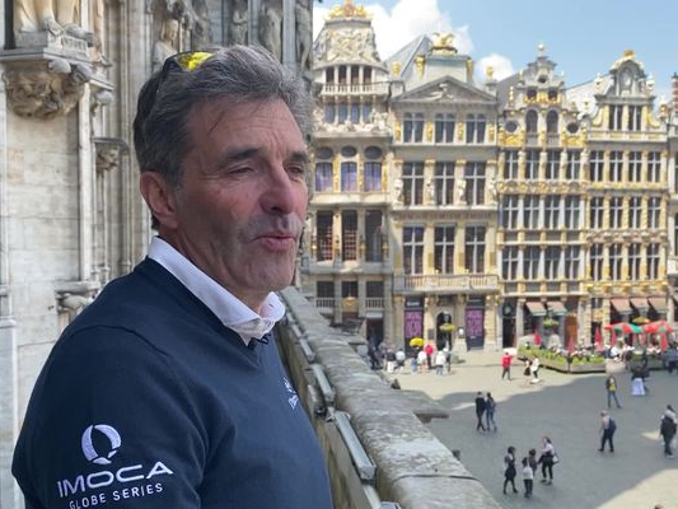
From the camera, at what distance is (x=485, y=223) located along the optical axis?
3883 centimetres

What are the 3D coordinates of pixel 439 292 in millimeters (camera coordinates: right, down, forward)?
(4864, 1817, 38285)

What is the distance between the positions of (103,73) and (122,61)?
1422 mm

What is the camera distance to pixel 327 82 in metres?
36.9

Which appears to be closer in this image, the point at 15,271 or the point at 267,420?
the point at 267,420

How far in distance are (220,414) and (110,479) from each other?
0.25m

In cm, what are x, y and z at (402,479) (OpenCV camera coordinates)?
(22, 79, 280)

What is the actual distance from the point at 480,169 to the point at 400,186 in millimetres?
4179

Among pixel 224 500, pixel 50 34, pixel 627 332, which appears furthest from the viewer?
pixel 627 332

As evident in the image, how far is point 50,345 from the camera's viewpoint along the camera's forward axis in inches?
206

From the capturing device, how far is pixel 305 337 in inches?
291

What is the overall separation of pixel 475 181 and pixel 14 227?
34888mm

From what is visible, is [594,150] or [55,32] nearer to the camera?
[55,32]

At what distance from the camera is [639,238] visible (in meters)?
40.5

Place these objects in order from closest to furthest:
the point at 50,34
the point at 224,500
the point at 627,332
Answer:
1. the point at 224,500
2. the point at 50,34
3. the point at 627,332

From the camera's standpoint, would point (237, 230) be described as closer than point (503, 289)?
Yes

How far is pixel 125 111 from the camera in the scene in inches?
339

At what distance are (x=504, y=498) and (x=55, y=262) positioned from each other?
44.9ft

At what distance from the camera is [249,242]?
1.61 metres

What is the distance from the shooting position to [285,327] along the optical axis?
9474 millimetres

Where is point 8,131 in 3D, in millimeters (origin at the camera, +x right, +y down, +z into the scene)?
(-2054, -763, 4861)

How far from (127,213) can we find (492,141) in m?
31.3

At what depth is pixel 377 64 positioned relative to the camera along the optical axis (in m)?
37.0
